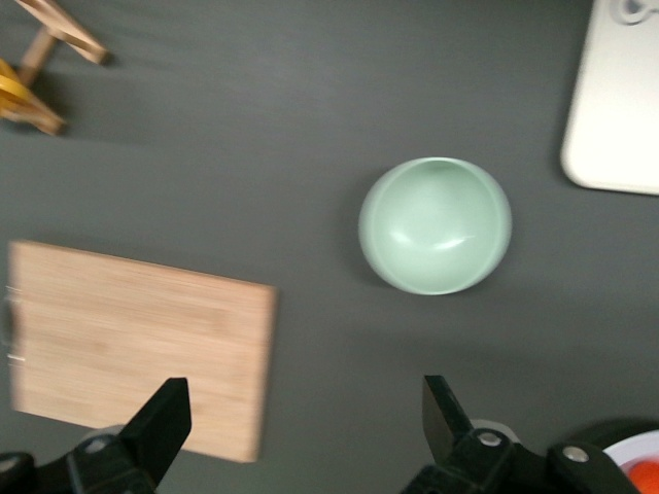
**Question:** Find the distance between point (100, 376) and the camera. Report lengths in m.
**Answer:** 0.517 metres or so.

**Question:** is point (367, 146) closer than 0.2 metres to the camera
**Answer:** No

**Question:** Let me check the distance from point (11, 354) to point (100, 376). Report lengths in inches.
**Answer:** The distance is about 5.4 inches.

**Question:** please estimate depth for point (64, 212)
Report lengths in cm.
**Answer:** The camera is 49.1 centimetres from point (64, 212).

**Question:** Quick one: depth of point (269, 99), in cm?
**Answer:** Estimated at 43.6 centimetres.

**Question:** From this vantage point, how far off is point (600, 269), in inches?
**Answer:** About 16.8 inches.

